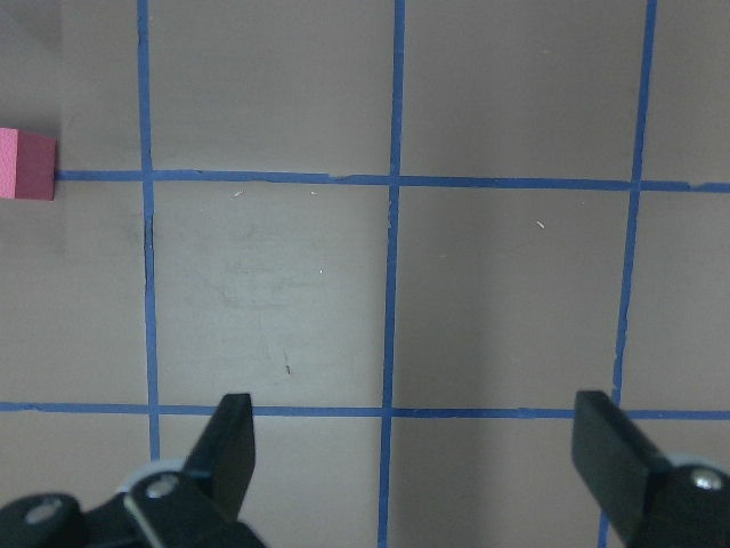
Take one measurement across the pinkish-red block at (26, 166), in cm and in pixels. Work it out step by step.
Actual size ≈ 5.7 cm
Edges: (25, 198), (28, 133)
Size in pixels = √((28 − 25)² + (198 − 133)²) = 65 px
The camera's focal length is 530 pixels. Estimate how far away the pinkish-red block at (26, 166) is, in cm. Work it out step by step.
Depth = focal length × actual size / size in pixels = 530 × 5.7 / 65 = 46.5 cm
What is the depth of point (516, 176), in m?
0.53
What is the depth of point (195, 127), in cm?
51.0
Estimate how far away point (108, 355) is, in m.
0.54
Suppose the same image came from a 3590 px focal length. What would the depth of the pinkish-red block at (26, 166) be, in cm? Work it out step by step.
Depth = focal length × actual size / size in pixels = 3590 × 5.7 / 65 = 314.8 cm
